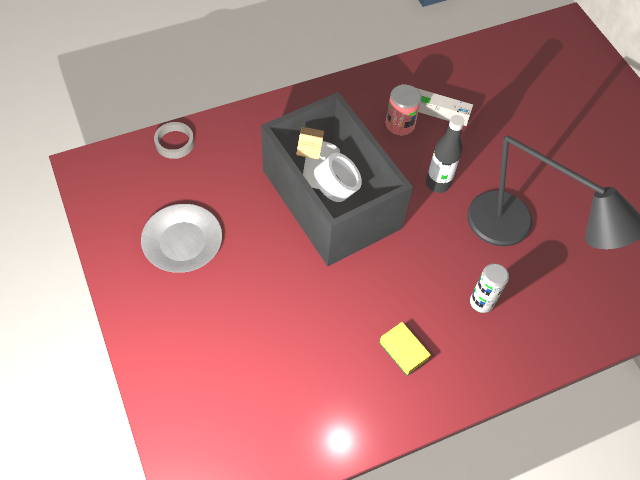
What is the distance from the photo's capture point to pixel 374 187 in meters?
1.72

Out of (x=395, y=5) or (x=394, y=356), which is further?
(x=395, y=5)

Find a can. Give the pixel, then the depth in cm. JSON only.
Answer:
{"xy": [403, 109], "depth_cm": 176.7}

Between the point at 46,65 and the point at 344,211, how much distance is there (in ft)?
5.95

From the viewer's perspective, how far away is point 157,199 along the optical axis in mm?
1730

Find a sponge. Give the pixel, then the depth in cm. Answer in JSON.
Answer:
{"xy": [404, 348], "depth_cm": 153.0}

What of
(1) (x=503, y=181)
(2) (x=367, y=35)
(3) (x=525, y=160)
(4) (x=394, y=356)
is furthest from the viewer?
(2) (x=367, y=35)

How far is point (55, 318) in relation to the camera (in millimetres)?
2430

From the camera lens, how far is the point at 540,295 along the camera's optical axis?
1642 millimetres

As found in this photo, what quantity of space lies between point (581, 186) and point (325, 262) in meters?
0.66

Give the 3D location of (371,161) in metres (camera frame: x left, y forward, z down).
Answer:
(-0.115, 1.667, -0.176)

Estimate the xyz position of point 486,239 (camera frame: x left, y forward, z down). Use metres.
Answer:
(-0.378, 1.694, -0.001)

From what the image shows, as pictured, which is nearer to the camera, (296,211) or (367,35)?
(296,211)

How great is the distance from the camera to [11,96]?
9.496ft

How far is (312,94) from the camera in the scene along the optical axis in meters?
1.91

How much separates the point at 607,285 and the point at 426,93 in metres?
0.64

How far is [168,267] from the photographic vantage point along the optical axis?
1622mm

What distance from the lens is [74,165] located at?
176.9 centimetres

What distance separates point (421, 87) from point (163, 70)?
1411 mm
